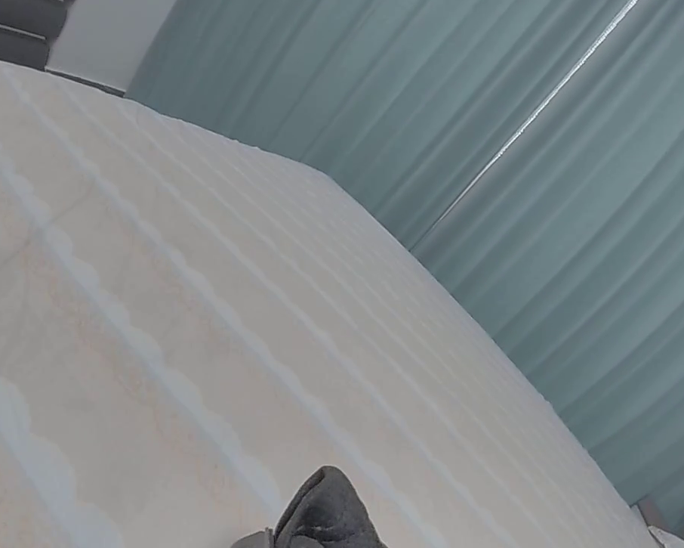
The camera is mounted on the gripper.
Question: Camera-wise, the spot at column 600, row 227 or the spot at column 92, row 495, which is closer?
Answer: The spot at column 92, row 495

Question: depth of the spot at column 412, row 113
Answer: 1.38 m

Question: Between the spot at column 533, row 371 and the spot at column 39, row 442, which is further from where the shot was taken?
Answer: The spot at column 533, row 371

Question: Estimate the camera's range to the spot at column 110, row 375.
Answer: 0.15 m

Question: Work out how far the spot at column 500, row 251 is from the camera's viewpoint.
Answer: 1.31 m

